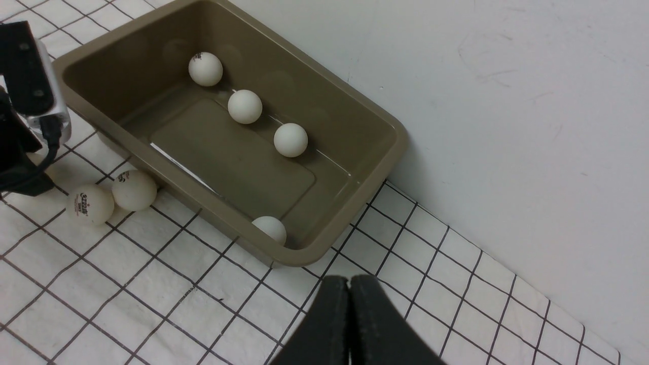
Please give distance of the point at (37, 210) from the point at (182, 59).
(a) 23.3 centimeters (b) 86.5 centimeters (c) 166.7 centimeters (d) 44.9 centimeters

(a)

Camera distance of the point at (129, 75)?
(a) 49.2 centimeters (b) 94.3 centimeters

(a)

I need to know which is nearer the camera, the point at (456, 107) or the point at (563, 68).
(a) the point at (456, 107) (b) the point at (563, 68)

(b)

